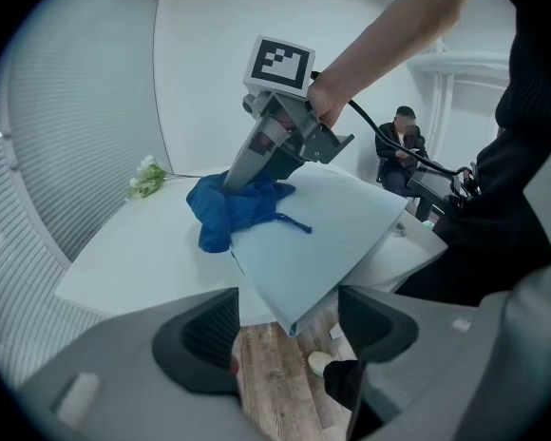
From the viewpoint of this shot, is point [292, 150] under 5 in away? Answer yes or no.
no
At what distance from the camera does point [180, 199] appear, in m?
0.355 m
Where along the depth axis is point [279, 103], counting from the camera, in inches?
4.5 in
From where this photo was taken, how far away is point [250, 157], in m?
0.145 m
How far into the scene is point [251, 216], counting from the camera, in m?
0.163 m
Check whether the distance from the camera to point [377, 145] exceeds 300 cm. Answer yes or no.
no
